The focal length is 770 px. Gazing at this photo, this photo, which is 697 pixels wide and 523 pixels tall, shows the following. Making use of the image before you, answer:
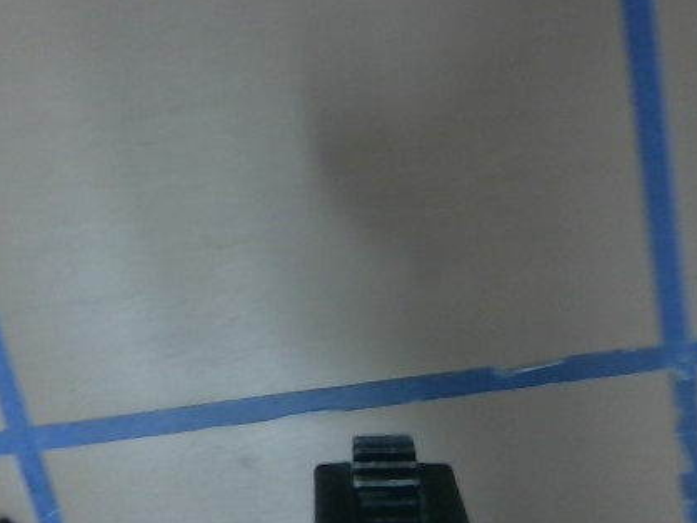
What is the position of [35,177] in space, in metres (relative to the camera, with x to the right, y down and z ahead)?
(-0.107, -0.029, 0.260)

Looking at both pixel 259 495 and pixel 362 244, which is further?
pixel 259 495

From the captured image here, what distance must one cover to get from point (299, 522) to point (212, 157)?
142 millimetres

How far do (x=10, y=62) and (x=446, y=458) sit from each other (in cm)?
20.6

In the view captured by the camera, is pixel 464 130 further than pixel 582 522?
No

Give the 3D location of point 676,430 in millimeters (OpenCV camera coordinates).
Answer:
(118, 61, 285)

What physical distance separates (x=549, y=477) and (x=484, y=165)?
0.392ft

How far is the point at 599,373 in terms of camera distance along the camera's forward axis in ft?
0.915

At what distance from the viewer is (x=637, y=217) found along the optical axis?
26.3cm

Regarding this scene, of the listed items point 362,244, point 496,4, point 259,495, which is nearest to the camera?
point 496,4

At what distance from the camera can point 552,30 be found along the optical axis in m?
0.247

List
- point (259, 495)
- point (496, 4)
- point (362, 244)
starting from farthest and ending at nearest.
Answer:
point (259, 495) → point (362, 244) → point (496, 4)

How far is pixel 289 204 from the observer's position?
26.2cm

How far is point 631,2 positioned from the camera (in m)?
0.244

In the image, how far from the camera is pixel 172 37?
0.811 ft

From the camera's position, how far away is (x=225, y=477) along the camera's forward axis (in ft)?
0.955

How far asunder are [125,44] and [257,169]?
0.059 m

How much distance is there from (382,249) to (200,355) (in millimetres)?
76

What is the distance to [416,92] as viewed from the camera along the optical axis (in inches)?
9.92

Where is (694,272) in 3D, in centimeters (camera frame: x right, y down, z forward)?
(11.8, 0.4, 26.9)

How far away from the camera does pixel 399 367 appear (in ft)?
0.914

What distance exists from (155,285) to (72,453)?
0.247 ft

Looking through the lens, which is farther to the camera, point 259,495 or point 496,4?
point 259,495
